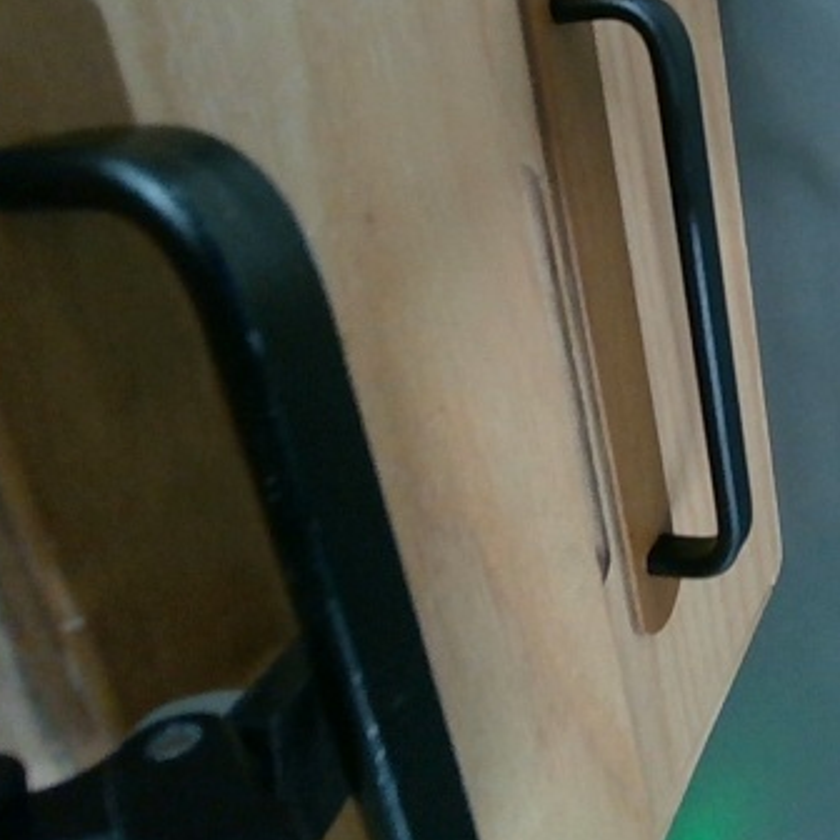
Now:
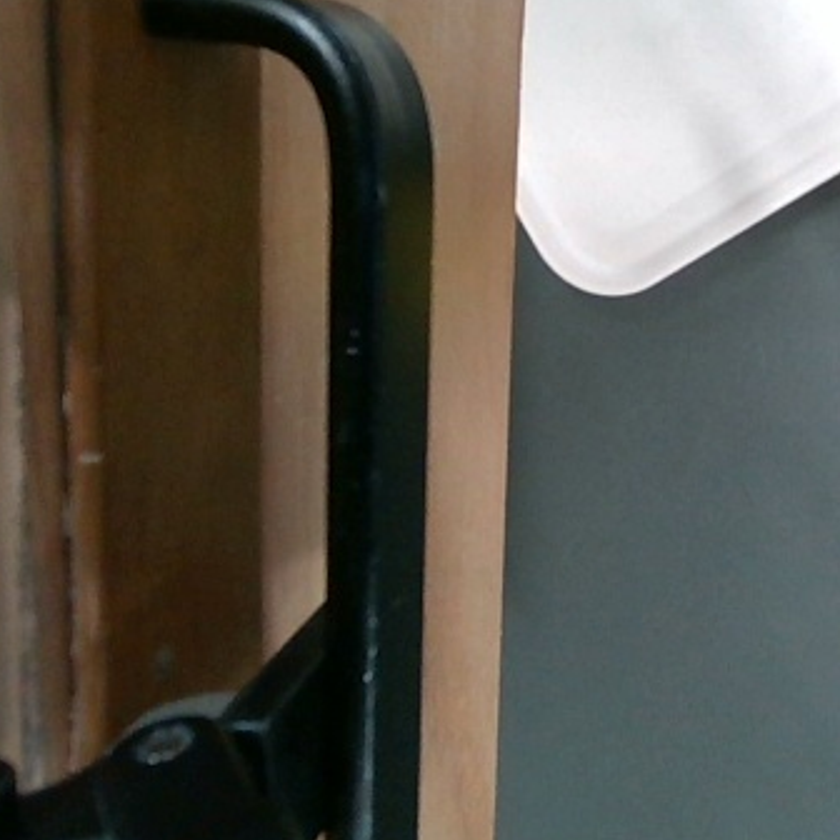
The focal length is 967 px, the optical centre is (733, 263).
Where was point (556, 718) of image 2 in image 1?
out of view
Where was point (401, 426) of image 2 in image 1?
on the gripper
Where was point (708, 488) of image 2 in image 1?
out of view
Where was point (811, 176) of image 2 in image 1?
out of view
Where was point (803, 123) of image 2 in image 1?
out of view
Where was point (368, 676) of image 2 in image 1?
on the gripper
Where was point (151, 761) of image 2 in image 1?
on the gripper
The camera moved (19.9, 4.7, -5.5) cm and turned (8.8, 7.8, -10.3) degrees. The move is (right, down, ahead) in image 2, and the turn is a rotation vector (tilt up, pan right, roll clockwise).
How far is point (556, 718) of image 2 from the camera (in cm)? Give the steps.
Match in image 1: out of view, so can't triangulate
Estimated depth ~ 43.0 cm
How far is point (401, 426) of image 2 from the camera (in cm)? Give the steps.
Match in image 1: it moves with the camera, so can't triangulate
Estimated depth ~ 11.3 cm
